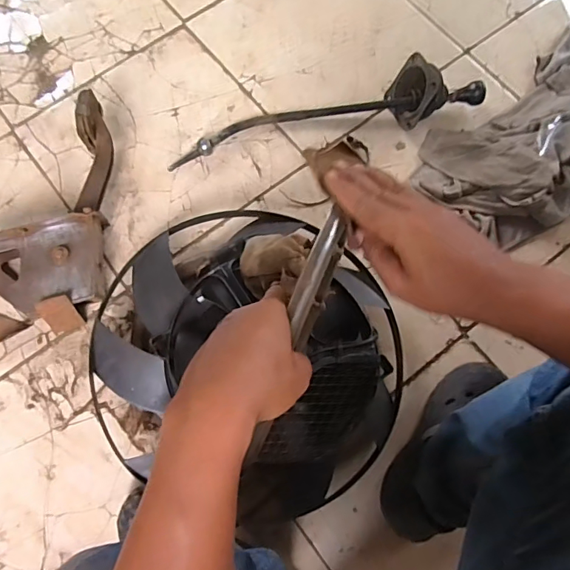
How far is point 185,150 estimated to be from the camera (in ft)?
2.818

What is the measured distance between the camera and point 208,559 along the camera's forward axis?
23.9cm

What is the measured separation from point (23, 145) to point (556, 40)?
3.339 ft

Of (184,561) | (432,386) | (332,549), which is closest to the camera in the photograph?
(184,561)

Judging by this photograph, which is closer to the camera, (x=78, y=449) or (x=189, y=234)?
(x=78, y=449)

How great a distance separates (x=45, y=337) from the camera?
744 mm

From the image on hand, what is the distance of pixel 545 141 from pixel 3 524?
107.9cm

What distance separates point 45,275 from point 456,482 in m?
0.651

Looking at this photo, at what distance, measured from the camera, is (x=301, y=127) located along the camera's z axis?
2.929ft

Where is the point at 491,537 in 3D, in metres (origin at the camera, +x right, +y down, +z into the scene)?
(0.188, 0.233, 0.450)

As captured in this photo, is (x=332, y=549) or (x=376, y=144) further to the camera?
(x=376, y=144)

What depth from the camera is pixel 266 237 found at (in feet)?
2.198

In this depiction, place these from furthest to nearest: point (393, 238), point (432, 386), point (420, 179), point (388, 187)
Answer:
point (420, 179)
point (432, 386)
point (388, 187)
point (393, 238)

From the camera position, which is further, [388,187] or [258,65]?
[258,65]

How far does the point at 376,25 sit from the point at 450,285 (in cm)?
80.0

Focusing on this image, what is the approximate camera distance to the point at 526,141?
34.50 inches

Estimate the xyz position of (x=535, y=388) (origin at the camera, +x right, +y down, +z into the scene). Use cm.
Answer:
(24.1, 10.1, 48.3)

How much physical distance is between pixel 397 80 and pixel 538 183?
12.13 inches

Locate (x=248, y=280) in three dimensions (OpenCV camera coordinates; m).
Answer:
(-0.055, -0.007, 0.688)

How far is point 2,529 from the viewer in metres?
0.657

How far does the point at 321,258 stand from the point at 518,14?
924 millimetres

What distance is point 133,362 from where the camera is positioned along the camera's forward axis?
690mm

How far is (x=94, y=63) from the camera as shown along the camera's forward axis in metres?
0.891
